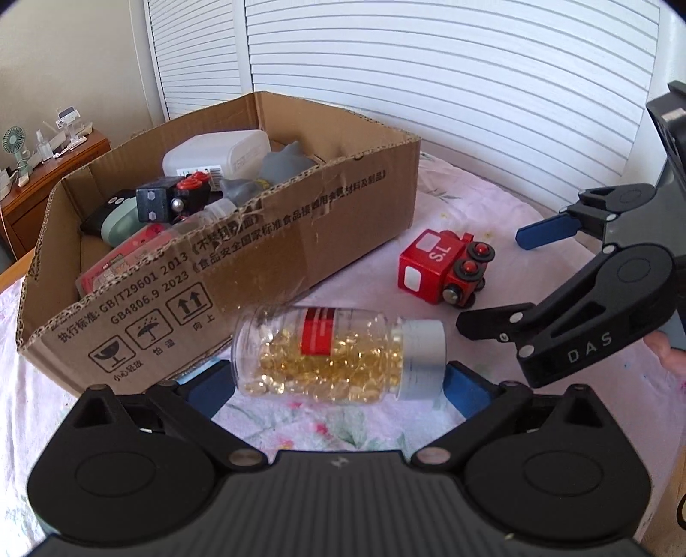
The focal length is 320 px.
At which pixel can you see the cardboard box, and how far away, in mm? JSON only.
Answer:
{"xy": [240, 274], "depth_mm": 152}

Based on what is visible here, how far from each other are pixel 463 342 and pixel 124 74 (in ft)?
5.01

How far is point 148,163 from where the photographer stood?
0.931 ft

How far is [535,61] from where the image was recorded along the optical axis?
26.1 cm

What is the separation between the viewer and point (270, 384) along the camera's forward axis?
5.06 inches

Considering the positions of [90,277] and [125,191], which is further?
[125,191]

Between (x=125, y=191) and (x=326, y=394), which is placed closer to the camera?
(x=326, y=394)

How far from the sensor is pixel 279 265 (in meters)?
0.17

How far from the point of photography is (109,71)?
0.82 m

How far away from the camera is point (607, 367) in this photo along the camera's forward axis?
0.15m

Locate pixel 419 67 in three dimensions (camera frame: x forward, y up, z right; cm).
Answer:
(37.7, 32.4, 11.7)

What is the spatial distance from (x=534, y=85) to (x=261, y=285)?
402mm

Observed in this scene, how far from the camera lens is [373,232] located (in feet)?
0.67

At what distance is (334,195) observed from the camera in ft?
0.54

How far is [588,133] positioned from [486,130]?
0.15m

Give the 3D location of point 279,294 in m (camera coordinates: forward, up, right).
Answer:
(0.180, -0.004, -0.034)

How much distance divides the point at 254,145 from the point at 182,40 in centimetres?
95.1

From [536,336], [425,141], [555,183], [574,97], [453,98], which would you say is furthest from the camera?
[425,141]
